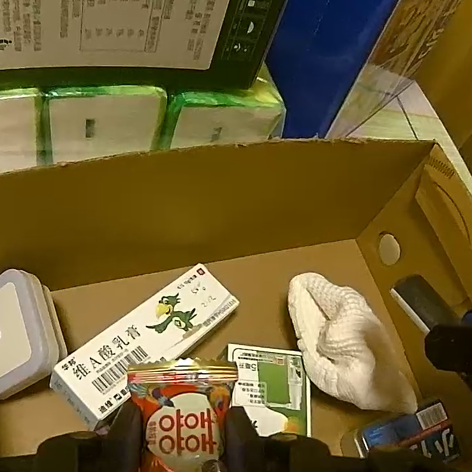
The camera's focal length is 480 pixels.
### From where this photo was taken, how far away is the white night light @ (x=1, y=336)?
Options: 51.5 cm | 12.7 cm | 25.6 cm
25.6 cm

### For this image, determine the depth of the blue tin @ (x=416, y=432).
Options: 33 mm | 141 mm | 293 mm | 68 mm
293 mm

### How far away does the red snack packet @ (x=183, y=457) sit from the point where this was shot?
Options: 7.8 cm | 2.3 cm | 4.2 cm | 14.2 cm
14.2 cm

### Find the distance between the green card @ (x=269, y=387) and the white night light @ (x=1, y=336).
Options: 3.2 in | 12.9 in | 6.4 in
6.4 in

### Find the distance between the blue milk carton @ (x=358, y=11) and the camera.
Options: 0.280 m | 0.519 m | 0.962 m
0.280 m

